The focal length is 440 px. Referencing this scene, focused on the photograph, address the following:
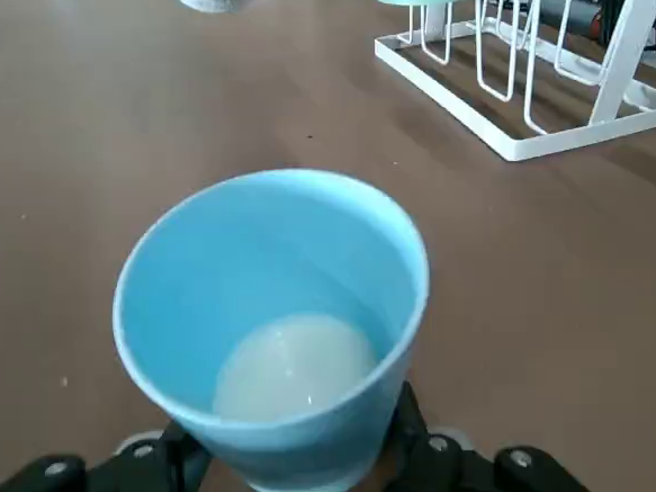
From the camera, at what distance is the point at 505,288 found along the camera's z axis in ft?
0.650

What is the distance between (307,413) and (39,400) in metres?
0.150

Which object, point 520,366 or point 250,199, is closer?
point 250,199

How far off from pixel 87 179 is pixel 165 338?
0.227 m

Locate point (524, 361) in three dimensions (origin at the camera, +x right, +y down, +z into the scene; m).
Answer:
(0.077, 0.046, 0.170)

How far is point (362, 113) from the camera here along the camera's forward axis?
0.338 m

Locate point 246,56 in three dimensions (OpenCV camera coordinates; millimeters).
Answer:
(-85, -199, 455)

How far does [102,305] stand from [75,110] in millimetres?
258

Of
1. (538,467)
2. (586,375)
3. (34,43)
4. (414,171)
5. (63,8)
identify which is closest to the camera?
(538,467)

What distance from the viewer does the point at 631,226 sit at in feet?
0.727

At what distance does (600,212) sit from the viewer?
0.759 feet

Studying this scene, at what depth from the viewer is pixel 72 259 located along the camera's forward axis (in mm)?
236

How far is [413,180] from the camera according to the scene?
0.266 m

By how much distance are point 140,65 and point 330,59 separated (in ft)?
0.673

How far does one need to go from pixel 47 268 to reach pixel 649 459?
27.6 centimetres

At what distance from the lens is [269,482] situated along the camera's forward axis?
11.6 cm

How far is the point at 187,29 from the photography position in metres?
0.545

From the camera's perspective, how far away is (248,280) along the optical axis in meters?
0.147

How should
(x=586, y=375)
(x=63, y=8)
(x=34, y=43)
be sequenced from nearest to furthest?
(x=586, y=375)
(x=34, y=43)
(x=63, y=8)

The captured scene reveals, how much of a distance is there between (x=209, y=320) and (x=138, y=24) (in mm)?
590

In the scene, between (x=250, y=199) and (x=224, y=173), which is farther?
(x=224, y=173)

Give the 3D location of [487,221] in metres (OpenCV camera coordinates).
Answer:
(0.086, -0.013, 0.233)

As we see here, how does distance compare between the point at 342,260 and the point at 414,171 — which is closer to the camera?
the point at 342,260
